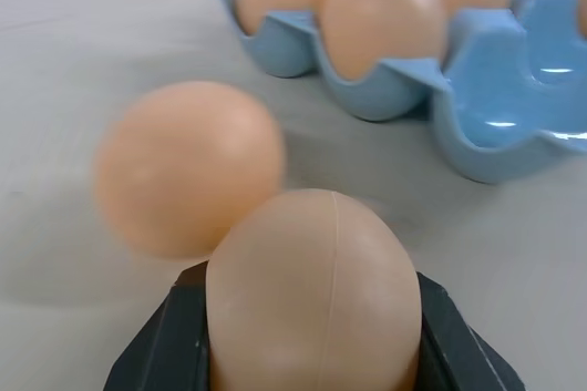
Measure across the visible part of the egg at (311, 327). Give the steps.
Actual span ≈ 3.4 cm
Edge pixels: (209, 333), (421, 322)
Apparent span = sqrt((421 - 209)^2 + (333 - 322)^2) = 212 px
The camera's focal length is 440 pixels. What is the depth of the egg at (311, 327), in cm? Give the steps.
Depth = focal length * actual span / apparent span = 440 * 3.4 / 212 = 7.1 cm
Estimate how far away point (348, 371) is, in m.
0.063
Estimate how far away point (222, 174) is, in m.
0.083
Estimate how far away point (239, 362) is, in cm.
6.5
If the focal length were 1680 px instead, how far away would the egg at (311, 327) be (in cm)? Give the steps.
Depth = focal length * actual span / apparent span = 1680 * 3.4 / 212 = 26.9 cm
